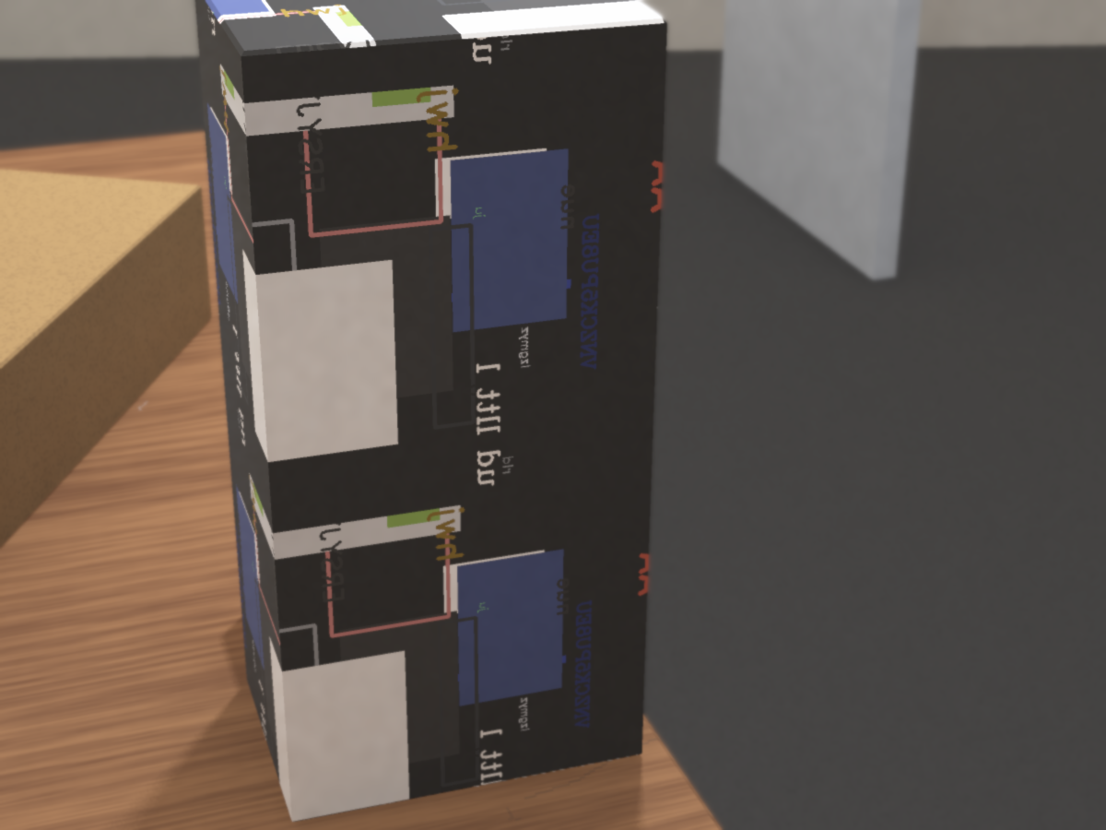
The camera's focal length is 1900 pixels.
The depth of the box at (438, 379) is 15.4 inches.
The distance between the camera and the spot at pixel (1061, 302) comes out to 94.4 inches.
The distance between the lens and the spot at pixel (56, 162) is 32.6 inches.
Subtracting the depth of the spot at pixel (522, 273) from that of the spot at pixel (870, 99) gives 78.7 inches.
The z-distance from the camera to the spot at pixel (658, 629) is 67.5 inches.
